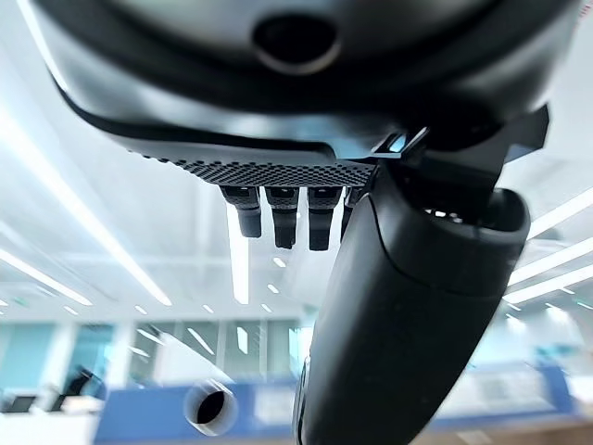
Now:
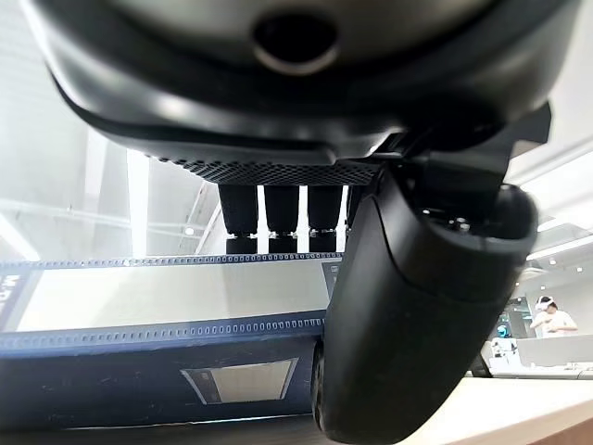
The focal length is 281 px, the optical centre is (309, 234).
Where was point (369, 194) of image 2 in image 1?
on the gripper
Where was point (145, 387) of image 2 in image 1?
hidden
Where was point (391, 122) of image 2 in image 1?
on the gripper
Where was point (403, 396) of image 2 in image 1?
on the gripper
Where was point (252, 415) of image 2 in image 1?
hidden
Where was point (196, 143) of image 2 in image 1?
on the gripper
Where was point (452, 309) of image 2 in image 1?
on the gripper
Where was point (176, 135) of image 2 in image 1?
on the gripper
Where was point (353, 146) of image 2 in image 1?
on the gripper
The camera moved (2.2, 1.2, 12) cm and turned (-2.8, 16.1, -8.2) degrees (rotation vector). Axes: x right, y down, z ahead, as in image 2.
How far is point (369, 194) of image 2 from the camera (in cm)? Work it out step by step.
In image 1: it moves with the camera, so can't triangulate
Depth ≈ 7.0 cm
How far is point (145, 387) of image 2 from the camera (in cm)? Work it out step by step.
In image 1: hidden, so can't triangulate
Depth ≈ 14.1 cm
